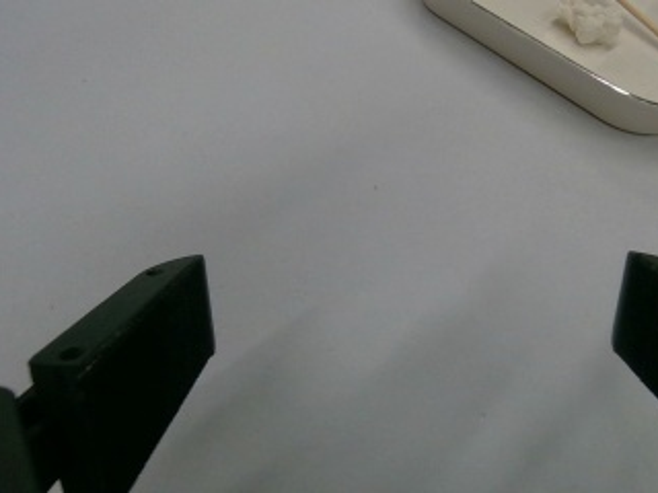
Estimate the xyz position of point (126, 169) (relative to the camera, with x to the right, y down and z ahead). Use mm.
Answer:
(-69, -27, 160)

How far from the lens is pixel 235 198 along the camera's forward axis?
152mm

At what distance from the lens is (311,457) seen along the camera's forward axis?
109 millimetres

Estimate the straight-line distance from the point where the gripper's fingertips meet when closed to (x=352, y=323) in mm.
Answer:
24

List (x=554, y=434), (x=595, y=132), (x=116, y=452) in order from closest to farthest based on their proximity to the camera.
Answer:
(x=116, y=452) < (x=554, y=434) < (x=595, y=132)

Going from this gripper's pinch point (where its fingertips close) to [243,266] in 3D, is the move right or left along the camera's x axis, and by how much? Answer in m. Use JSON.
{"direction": "left", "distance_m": 0.045}

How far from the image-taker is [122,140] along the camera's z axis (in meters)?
0.17

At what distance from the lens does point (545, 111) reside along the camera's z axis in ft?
0.56

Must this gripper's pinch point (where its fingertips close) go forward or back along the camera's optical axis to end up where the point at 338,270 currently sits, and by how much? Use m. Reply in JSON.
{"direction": "forward", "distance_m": 0.024}

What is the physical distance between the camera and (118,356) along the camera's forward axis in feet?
0.21

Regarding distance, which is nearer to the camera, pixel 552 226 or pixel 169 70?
pixel 552 226

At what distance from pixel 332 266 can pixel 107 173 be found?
0.281 ft

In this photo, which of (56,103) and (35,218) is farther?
(56,103)

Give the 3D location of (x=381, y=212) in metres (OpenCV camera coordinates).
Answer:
(0.018, -0.011, 0.147)

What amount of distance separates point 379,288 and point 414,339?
0.02 m

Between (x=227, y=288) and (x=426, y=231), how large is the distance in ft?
0.21

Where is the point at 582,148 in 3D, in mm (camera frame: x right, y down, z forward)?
(96, -37, 161)

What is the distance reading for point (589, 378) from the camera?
11.6 cm

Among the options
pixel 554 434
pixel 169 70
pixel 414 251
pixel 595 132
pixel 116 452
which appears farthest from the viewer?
pixel 169 70

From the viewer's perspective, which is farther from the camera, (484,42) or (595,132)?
(484,42)

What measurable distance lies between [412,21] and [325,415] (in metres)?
0.18

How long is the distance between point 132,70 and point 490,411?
0.605 ft

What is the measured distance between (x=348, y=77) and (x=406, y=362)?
12.2cm

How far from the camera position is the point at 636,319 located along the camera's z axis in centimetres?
8.3

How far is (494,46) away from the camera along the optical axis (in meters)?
0.19

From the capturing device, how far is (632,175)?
0.502ft

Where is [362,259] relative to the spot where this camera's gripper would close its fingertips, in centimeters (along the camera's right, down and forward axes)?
(-0.8, -0.3, 2.6)
